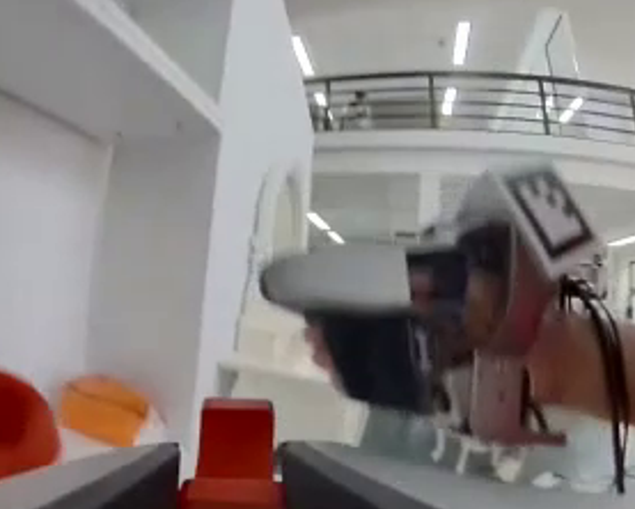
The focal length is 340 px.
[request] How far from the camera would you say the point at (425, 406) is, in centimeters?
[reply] That's 18.4 cm.
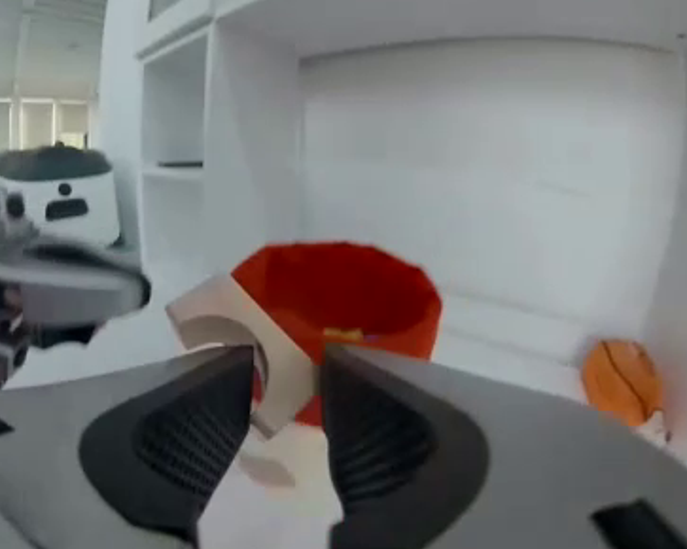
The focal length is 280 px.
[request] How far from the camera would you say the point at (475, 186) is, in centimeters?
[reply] That's 40.9 cm.
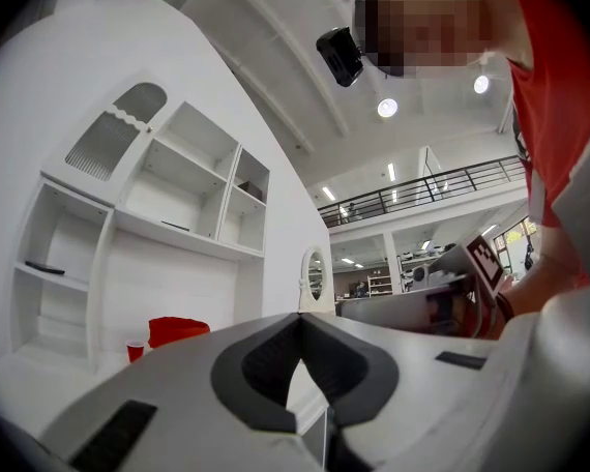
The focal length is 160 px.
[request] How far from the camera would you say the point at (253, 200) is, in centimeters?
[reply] That's 85.1 cm.
